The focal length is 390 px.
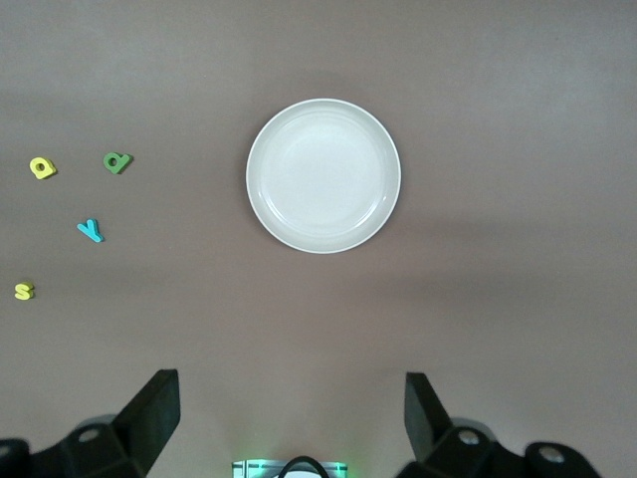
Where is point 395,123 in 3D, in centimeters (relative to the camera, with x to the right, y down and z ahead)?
(9.7, -15.1, 50.0)

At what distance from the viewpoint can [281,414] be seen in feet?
2.030

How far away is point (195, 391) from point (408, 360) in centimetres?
33.8

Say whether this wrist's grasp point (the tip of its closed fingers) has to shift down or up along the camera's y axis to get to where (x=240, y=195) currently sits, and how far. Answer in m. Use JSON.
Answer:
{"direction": "up", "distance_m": 0.120}

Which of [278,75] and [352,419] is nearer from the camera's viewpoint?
[278,75]

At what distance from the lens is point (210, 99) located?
1.594ft

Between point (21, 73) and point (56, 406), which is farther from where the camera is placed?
point (56, 406)

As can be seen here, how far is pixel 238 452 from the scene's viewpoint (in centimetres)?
63.8

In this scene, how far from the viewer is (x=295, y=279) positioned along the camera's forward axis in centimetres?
55.6

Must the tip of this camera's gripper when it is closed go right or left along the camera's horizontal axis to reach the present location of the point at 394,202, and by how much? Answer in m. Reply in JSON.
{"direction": "right", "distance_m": 0.107}

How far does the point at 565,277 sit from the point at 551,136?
0.678ft

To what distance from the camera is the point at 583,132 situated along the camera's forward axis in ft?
1.667

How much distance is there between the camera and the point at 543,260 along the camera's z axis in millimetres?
555

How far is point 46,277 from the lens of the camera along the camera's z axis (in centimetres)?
54.6

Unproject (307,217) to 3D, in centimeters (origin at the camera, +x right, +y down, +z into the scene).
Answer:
(-1.9, -3.1, 52.7)

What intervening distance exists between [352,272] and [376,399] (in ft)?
0.728

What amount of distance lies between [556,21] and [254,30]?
37.2cm

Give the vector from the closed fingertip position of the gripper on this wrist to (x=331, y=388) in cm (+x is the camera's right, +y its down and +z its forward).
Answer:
(2.8, 17.4, 44.3)

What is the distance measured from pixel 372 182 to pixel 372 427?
1.316 ft

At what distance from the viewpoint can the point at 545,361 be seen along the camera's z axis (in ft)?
1.969

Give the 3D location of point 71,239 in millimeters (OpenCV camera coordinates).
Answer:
(-348, -1, 532)

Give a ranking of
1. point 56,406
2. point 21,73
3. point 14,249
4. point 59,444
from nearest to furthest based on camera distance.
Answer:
point 59,444, point 21,73, point 14,249, point 56,406

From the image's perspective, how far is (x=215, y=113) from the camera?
49.1 cm

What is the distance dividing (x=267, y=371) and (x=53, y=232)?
14.37 inches

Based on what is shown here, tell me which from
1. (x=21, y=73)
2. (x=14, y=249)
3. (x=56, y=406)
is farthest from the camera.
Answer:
(x=56, y=406)

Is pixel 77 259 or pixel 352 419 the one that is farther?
pixel 352 419

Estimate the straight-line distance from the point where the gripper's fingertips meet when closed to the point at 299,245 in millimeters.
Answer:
363
